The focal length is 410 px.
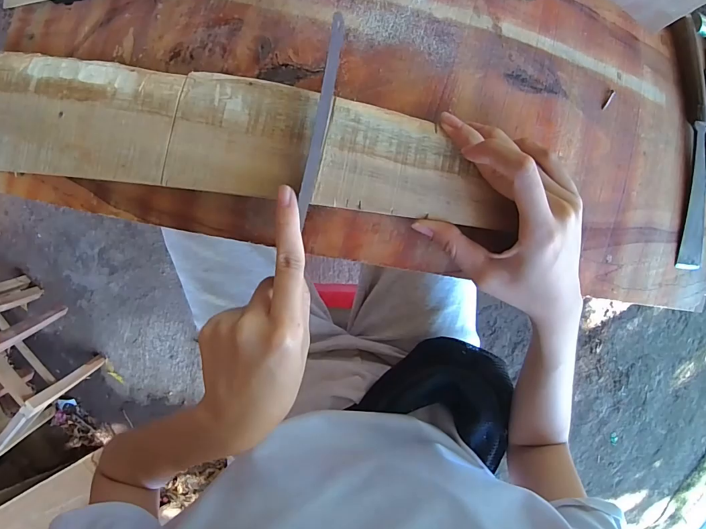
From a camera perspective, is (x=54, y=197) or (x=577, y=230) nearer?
(x=577, y=230)

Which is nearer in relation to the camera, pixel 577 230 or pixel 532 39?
pixel 577 230

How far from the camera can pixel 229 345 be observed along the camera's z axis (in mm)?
226

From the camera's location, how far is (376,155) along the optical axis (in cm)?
25.8

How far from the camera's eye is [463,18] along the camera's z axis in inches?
10.62

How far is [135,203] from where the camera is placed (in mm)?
274

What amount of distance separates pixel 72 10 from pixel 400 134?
0.981 ft

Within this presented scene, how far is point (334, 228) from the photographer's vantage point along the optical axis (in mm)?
287

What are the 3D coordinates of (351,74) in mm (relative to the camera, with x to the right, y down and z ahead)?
(3, -134, 270)

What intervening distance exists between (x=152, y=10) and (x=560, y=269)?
0.352m

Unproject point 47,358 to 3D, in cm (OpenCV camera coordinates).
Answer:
(-105.5, 37.4, 114.0)

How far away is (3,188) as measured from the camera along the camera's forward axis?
262 millimetres

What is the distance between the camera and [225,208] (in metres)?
0.279

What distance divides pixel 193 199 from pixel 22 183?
0.549 feet

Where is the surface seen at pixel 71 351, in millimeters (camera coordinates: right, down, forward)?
(-947, 335, 1154)

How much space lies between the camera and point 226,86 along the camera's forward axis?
0.245m

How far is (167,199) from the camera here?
27.5 centimetres

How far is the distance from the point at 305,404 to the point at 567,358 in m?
0.270

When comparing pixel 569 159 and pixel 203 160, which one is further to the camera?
pixel 569 159

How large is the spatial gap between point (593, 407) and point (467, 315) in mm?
1139

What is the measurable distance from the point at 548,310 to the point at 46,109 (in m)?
0.400
